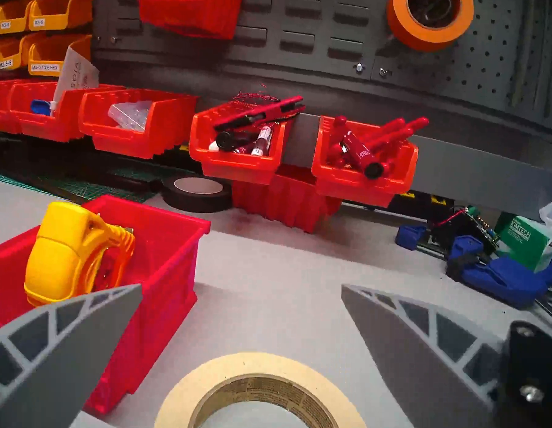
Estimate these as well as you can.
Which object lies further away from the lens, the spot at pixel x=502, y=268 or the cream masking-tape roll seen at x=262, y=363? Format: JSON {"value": "spot at pixel x=502, y=268"}
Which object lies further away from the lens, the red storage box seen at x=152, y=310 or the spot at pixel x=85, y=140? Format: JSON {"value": "spot at pixel x=85, y=140"}
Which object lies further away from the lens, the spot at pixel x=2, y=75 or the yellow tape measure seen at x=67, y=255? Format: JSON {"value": "spot at pixel x=2, y=75"}
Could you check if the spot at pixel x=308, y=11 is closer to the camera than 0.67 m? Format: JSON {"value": true}
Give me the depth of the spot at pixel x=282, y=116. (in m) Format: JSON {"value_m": 0.325}
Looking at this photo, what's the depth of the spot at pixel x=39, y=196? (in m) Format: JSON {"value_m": 0.381}
